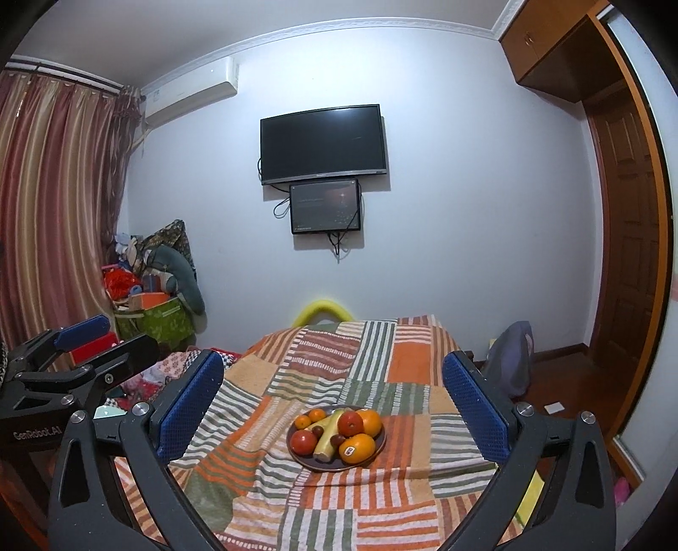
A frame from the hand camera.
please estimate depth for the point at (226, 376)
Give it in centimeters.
Roughly 61 centimeters.
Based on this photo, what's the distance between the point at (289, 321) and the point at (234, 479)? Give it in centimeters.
Estimated: 131 centimeters.
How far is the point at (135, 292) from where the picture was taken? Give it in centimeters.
134 centimeters from the camera.
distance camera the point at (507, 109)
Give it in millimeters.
I'd estimate 1149 millimeters.
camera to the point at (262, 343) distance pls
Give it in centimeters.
Close to 86 centimeters.
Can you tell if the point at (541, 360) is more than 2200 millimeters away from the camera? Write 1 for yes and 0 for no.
0
